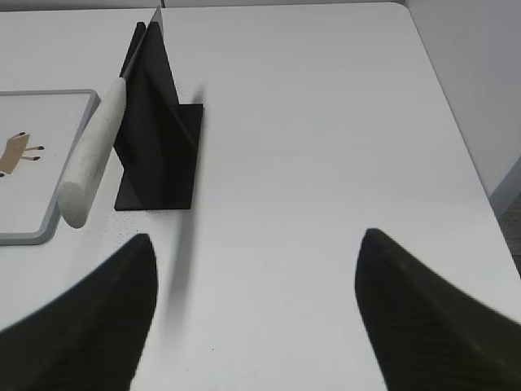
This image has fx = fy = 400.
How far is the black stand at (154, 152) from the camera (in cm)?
43.8
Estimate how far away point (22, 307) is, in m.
0.356
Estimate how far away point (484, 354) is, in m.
0.064
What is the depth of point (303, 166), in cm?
44.4
